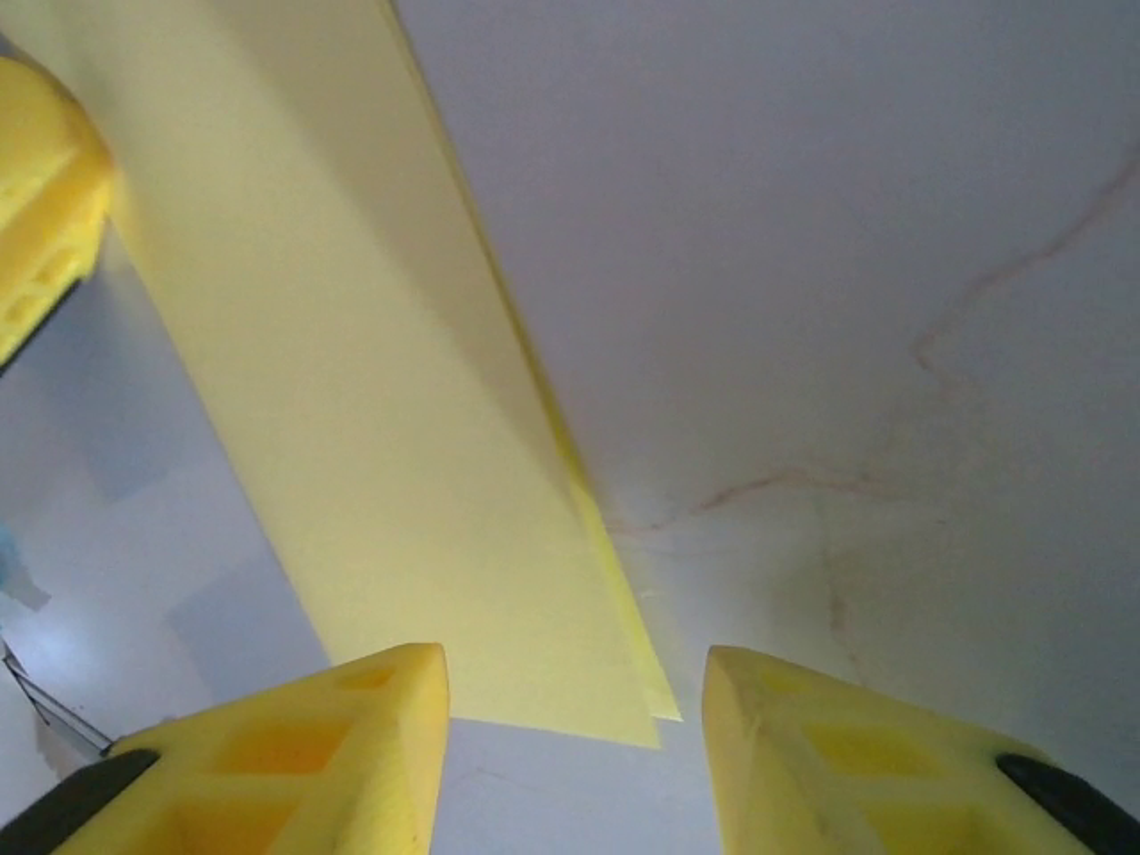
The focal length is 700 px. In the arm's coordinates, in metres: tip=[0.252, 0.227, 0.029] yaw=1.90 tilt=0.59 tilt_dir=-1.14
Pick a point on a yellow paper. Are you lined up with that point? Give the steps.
Yellow paper: pixel (298, 230)
Spot straight below the gripper: (638, 603)
Offset right in the picture ≈ -0.064 m
Offset up in the picture ≈ 0.046 m
Picture right, in the arm's axes = (cos(yaw), sin(yaw)) = (cos(1.90), sin(1.90)) = (-0.323, 0.946)
Picture up, in the arm's axes = (-sin(yaw), cos(yaw)) = (-0.946, -0.323)
Move = offset right × picture right + offset up × picture up = -0.064 × (-0.323, 0.946) + 0.046 × (-0.946, -0.323) = (-0.023, -0.075) m
Goal = tip + move = (0.252, 0.227) + (-0.023, -0.075) = (0.229, 0.152) m
Distance to move = √((-0.023)² + (-0.075)²) = 0.078 m
Lined up (within 0.02 m)? 0.078 ≥ 0.02, so no
